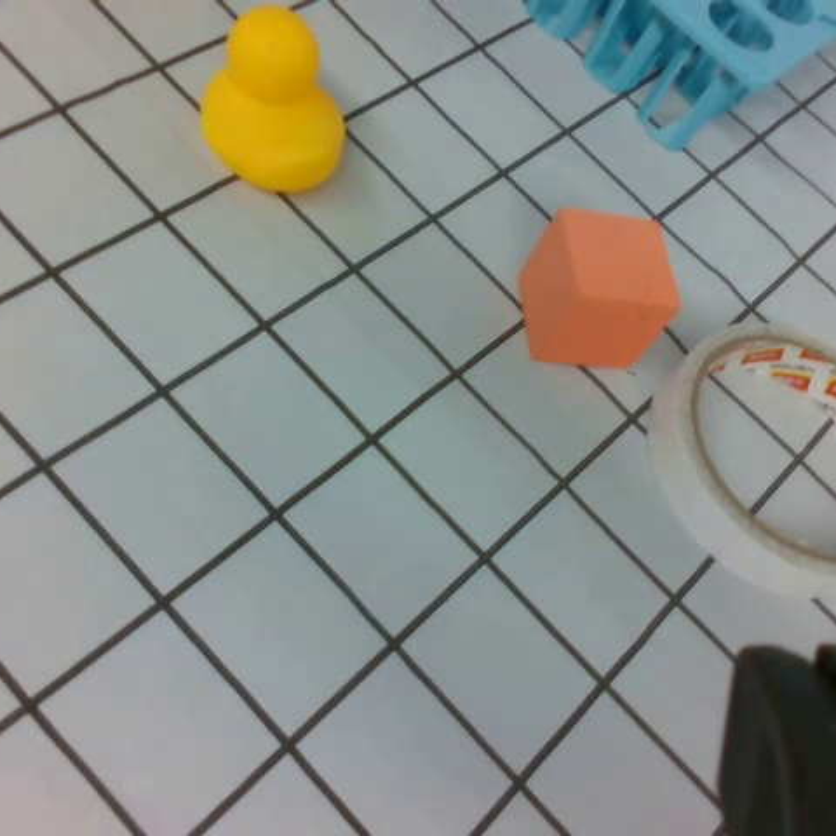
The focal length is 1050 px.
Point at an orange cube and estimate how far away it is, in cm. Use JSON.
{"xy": [600, 288], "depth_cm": 32.3}
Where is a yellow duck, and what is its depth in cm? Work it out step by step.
Position in the image: (272, 105)
Edges: (202, 125), (323, 85)
Apparent size = √((323 - 202)² + (125 - 85)²) = 127 px
Actual size ≈ 4.2 cm
Distance from the camera = focal length × actual size / apparent size = 1050 × 4.2 / 127 = 34.7 cm
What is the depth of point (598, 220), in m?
0.338
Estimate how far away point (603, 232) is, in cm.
33.6
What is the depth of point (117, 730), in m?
0.256
